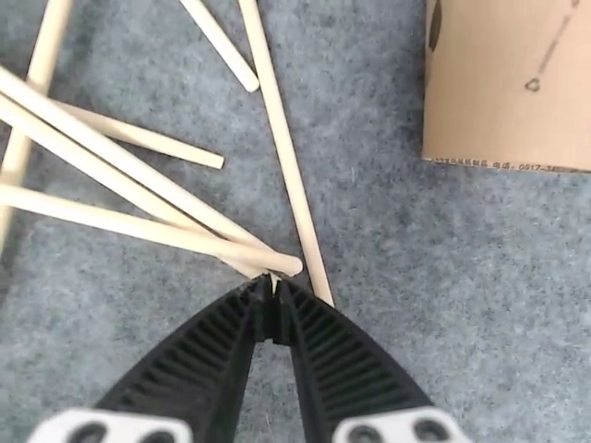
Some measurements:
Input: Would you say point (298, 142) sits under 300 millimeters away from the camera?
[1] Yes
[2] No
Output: 1
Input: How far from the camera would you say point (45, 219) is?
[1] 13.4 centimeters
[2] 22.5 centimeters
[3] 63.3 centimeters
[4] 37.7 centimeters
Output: 1
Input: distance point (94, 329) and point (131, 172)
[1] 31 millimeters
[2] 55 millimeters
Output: 2
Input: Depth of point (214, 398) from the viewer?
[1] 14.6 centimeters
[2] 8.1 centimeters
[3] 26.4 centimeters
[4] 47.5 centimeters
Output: 2
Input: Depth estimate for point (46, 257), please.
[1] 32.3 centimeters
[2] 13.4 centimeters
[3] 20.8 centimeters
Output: 2
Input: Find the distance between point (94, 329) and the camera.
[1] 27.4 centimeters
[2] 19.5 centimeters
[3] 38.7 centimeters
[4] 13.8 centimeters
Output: 4
